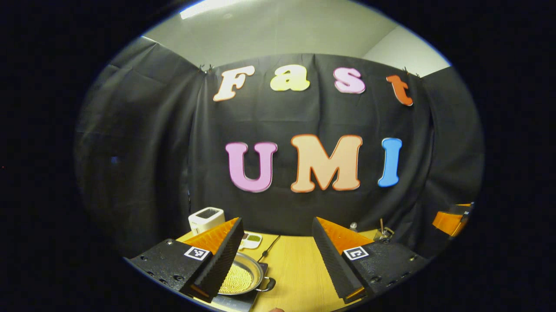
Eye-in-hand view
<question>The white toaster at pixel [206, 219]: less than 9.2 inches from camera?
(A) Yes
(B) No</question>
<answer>(B) No</answer>
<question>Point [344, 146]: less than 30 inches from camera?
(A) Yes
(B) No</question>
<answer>(A) Yes</answer>
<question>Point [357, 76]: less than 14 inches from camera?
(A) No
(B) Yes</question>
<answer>(A) No</answer>
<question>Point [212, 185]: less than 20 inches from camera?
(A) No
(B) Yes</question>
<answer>(A) No</answer>
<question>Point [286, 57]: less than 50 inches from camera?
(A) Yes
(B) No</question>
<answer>(A) Yes</answer>
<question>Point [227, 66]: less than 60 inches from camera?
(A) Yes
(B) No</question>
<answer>(A) Yes</answer>
